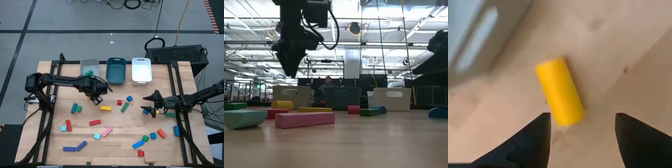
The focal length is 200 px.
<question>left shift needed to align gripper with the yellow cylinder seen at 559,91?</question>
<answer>yes</answer>
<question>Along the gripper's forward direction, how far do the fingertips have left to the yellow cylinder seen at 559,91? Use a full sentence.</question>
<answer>Measured along the approach axis, the fingertips are short of the yellow cylinder seen at 559,91 by 2.8 inches.</answer>
